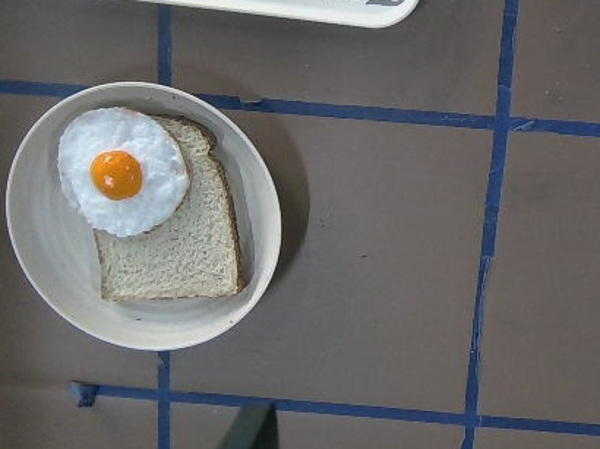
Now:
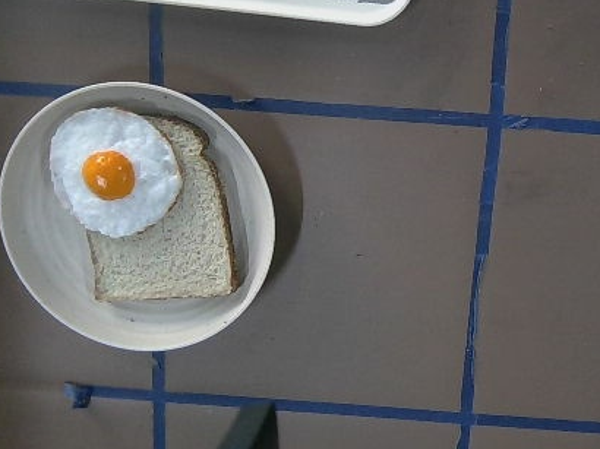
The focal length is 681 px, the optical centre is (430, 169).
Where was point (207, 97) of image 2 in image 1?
[215, 97]
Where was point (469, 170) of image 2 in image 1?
[474, 172]
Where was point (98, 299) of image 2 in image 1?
[105, 298]
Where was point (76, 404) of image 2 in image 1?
[82, 403]
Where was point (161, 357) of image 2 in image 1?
[167, 357]
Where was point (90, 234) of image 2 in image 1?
[97, 234]
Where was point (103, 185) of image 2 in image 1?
[110, 184]
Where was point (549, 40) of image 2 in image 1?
[556, 43]
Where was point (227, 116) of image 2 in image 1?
[235, 116]
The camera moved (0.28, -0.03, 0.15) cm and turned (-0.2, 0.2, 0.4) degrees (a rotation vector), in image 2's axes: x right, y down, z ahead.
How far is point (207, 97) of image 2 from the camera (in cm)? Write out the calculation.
Same point in image 1: (215, 97)
Lens distortion: small
Corrected for the turn = (215, 97) rotated by (0.2, -0.2, -0.4) degrees = (212, 96)
Disparity in x = 212 - 207 = 5 px, too small to triangulate
Depth ~ 49.0 cm
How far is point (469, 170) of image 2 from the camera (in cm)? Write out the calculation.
Same point in image 1: (474, 172)
Lens distortion: small
Corrected for the turn = (474, 172) rotated by (0.2, -0.2, -0.4) degrees = (472, 169)
Disparity in x = 472 - 469 = 3 px, too small to triangulate
Depth ~ 49.9 cm
